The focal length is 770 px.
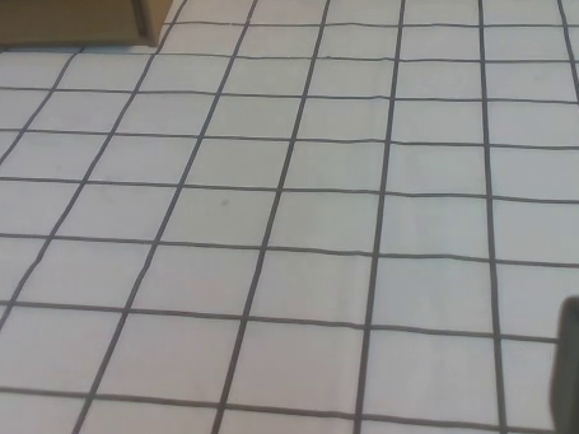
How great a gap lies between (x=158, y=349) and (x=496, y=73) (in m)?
0.23

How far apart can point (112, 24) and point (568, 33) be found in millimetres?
256

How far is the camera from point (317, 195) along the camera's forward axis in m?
0.34

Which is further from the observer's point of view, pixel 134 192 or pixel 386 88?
pixel 386 88

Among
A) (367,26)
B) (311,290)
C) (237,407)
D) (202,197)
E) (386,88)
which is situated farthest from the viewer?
(367,26)

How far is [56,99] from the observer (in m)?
0.41

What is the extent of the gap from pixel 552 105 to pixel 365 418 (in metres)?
0.20

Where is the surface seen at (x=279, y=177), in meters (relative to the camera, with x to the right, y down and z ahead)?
(-0.005, -0.018, 0.353)

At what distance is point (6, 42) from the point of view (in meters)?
0.46

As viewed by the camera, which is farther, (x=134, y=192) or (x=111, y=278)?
(x=134, y=192)

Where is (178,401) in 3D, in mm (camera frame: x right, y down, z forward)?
(-38, 63, 267)

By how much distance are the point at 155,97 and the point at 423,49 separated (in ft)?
0.49

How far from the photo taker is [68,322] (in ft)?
0.98

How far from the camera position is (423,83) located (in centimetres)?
40.1

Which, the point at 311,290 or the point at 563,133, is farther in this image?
the point at 563,133

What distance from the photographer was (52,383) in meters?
0.28

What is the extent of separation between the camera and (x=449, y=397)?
0.26m

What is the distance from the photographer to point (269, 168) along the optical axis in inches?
14.09

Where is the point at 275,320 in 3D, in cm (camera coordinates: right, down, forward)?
(-0.5, 3.9, 29.0)

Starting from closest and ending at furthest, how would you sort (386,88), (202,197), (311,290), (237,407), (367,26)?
(237,407) → (311,290) → (202,197) → (386,88) → (367,26)

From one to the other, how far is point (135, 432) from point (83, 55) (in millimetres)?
259

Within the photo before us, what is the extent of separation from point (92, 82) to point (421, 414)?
0.877 feet

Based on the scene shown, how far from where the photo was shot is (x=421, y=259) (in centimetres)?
30.7
